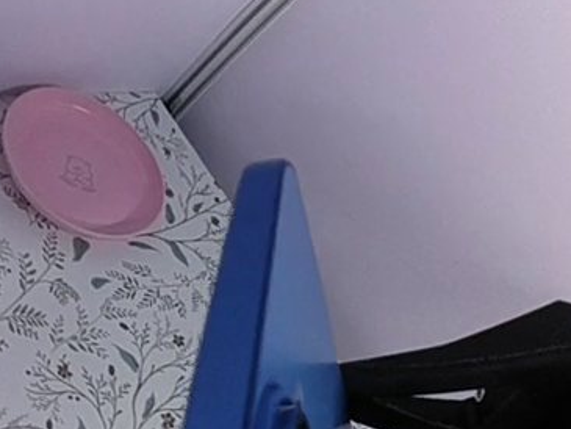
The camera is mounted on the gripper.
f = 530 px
From where the camera stands, is pixel (318, 122) or pixel (75, 177) closer? Pixel (75, 177)
From where the camera stands, is pixel (294, 382) or pixel (99, 60) closer? Pixel (294, 382)
From where the camera stands, is pixel (193, 5) or pixel (257, 232) closer? Pixel (257, 232)
Measure how far pixel (257, 232) and pixel (75, 177) are from each other. Approx. 50.5 centimeters
I'd like the distance from the camera to pixel (80, 232). Approx. 47.0 centimeters
